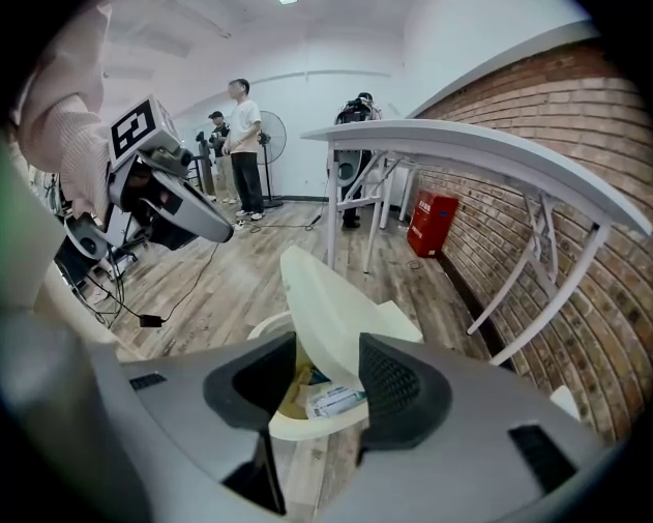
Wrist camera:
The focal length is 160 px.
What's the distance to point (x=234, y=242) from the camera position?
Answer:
around 136.9 cm
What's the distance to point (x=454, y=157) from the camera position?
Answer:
around 23.0 cm
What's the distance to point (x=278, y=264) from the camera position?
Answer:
around 110.6 cm
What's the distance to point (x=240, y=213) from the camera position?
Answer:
around 195.3 cm
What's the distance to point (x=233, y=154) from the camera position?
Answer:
around 143.7 cm
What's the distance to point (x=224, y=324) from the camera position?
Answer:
around 67.6 cm
